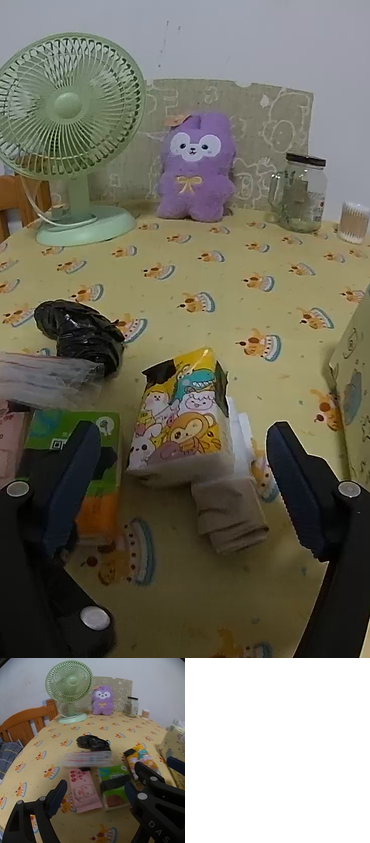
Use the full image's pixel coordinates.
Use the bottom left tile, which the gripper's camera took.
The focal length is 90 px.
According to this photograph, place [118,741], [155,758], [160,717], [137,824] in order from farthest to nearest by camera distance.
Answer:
[160,717]
[118,741]
[155,758]
[137,824]

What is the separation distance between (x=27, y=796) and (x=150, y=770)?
206 millimetres

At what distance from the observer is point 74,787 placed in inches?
5.34

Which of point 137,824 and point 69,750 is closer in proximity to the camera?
point 137,824

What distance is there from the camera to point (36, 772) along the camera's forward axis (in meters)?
0.171

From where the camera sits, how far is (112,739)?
0.883 ft

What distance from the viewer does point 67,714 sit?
1.484ft

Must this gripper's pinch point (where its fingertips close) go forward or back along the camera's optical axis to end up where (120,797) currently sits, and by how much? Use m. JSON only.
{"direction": "back", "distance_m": 0.025}

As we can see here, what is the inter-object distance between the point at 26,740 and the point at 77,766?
0.859 m

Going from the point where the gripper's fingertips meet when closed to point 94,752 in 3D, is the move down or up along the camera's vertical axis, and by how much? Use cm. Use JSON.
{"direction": "up", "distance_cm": 4.1}

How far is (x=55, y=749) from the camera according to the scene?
239 millimetres

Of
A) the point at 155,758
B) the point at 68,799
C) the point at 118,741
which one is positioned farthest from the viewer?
the point at 118,741

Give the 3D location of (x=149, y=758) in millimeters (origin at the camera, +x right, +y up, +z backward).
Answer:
(104, -13, -136)

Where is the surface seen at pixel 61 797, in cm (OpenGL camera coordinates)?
(-3.4, -5.1, -8.1)

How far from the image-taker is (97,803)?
0.374 feet

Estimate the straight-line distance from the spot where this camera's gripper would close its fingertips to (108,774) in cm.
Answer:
2.5

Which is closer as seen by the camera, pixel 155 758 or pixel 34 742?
pixel 155 758

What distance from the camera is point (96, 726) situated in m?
0.364

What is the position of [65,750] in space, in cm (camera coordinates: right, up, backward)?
(-7.4, 0.0, -23.2)

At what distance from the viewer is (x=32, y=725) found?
2.091ft

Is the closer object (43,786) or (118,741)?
(43,786)

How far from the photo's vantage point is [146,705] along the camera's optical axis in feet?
1.764

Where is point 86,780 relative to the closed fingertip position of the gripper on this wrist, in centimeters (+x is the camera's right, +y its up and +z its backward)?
(-1.4, -0.7, -1.7)

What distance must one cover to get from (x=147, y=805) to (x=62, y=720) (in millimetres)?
472

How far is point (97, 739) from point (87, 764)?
0.072 meters

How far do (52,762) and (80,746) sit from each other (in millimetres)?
87

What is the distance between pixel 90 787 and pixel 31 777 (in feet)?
0.453
